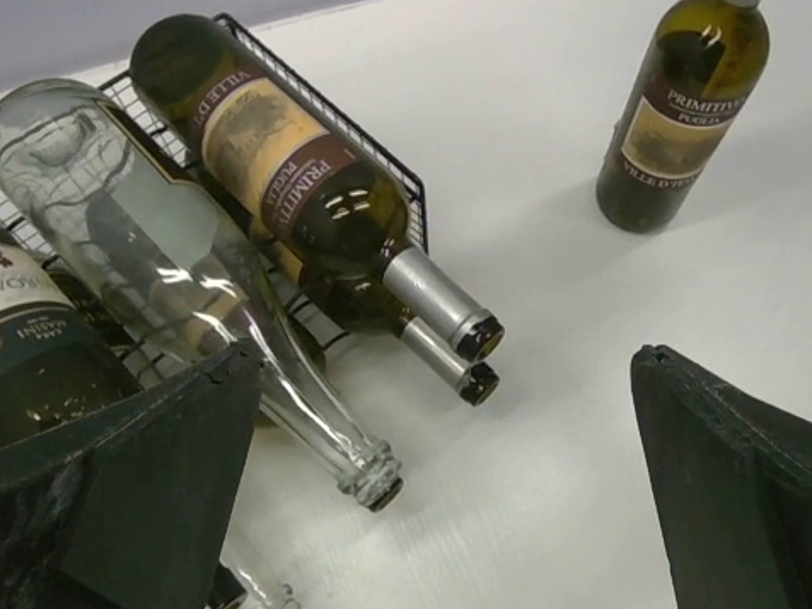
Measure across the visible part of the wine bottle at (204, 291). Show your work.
Actual span ≈ 7.4 cm
Endpoints: (152, 344), (252, 244)
Apparent span = √((252 − 152)² + (344 − 244)²) = 141 px
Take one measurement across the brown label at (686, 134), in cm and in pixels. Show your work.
Actual span ≈ 6.3 cm
Endpoints: (639, 105), (712, 151)
Apparent span = √((712 − 639)² + (151 − 105)²) = 86 px
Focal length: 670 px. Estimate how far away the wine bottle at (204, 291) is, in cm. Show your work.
Distance from the camera = focal length × actual span / apparent span = 670 × 7.4 / 141 = 35.2 cm
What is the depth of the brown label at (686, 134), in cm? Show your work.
Distance from the camera = focal length × actual span / apparent span = 670 × 6.3 / 86 = 49.1 cm
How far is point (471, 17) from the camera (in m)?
0.684
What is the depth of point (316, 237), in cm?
36.8
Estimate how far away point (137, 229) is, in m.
0.352
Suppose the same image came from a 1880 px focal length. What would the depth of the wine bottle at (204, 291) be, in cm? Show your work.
Distance from the camera = focal length × actual span / apparent span = 1880 × 7.4 / 141 = 98.7 cm
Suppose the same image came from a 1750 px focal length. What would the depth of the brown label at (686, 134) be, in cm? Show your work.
Distance from the camera = focal length × actual span / apparent span = 1750 × 6.3 / 86 = 128.2 cm
